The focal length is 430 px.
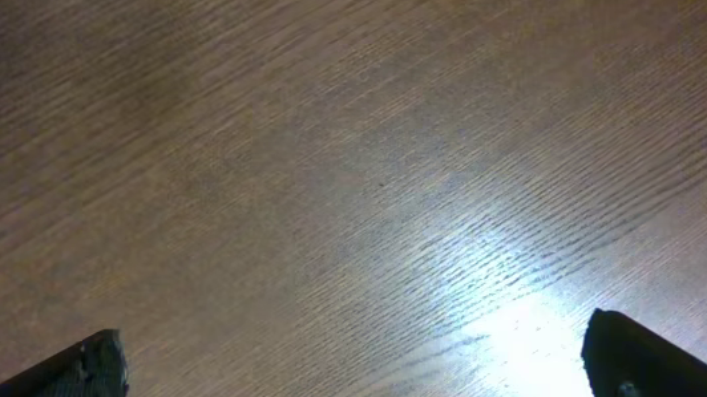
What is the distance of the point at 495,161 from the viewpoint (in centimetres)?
21.7

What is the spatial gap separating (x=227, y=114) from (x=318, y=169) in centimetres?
4.6

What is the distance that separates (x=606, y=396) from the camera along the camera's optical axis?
0.279ft

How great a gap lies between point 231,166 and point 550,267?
0.577 ft

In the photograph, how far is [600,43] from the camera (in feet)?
0.720

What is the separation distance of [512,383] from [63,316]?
0.761 feet

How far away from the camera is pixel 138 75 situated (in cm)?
17.0

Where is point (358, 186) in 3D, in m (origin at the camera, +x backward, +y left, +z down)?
(-0.202, -0.002, -0.006)

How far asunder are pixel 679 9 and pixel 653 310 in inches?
6.60

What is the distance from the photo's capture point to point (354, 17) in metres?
0.187

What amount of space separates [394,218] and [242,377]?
106 mm

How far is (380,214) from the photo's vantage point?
0.207 metres

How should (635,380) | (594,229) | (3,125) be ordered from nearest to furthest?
(635,380)
(3,125)
(594,229)

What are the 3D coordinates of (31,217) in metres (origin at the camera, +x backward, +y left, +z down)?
(-0.169, 0.132, 0.008)

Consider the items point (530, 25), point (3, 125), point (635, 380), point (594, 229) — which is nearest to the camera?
point (635, 380)

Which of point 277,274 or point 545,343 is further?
point 545,343

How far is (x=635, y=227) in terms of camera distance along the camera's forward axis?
0.812 ft

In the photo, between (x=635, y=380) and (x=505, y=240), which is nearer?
(x=635, y=380)

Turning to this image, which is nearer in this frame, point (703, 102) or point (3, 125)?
point (3, 125)

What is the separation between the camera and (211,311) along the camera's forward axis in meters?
0.196

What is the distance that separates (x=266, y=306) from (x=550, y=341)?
16.2 cm

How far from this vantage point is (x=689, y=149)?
0.246 m

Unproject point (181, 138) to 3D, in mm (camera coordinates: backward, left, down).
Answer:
(-178, 73, -25)
